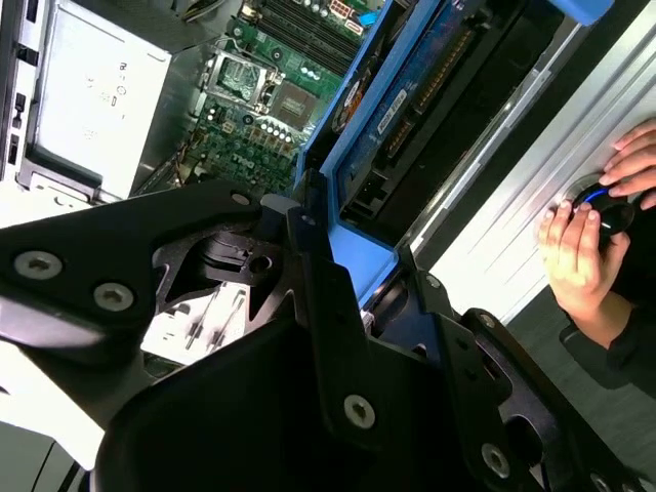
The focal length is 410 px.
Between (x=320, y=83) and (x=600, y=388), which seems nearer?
(x=320, y=83)

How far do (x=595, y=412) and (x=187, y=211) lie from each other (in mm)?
2412

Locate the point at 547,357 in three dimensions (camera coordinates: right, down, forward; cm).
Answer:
(96.8, 49.7, 176.0)

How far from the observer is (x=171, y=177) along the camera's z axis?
452mm

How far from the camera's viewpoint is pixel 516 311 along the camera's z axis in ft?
1.997

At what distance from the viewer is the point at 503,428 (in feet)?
0.253

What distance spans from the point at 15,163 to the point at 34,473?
1154mm

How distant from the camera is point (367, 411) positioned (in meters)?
0.066

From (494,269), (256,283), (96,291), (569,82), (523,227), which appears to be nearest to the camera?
(96,291)

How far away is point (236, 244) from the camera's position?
0.343ft

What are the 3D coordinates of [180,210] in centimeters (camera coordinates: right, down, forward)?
(-3.4, -0.8, 9.3)

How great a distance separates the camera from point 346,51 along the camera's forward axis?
40.6 cm

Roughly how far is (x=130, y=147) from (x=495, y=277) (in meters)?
0.491

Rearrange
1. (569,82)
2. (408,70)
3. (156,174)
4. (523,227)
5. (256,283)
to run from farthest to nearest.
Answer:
(523,227) > (156,174) > (569,82) > (408,70) > (256,283)

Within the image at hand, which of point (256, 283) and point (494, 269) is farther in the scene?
point (494, 269)

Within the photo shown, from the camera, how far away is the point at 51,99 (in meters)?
0.299

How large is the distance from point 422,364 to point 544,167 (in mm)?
486

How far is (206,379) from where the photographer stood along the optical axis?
6.6 centimetres

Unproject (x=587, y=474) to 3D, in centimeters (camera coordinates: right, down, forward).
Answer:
(5.2, 4.6, 8.0)

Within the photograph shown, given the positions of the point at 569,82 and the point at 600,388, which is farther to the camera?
the point at 600,388

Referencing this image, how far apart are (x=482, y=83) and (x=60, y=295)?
11.6 cm

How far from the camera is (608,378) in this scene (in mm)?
792

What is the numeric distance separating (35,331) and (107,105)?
0.957 ft
